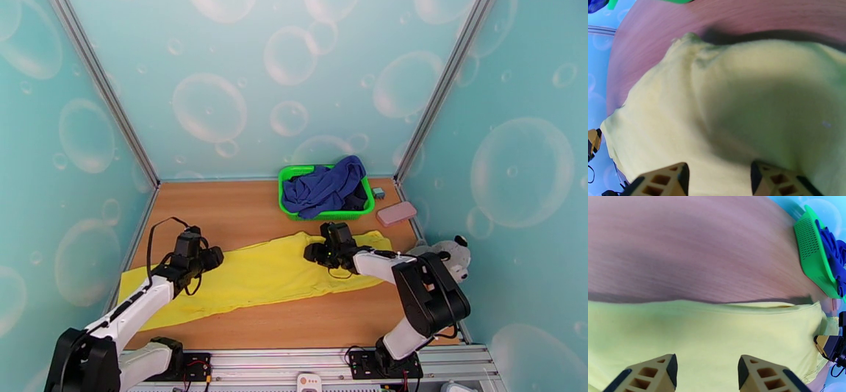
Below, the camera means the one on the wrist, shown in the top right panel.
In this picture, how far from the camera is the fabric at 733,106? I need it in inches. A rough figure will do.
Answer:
4
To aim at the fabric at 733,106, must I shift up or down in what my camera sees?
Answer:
up
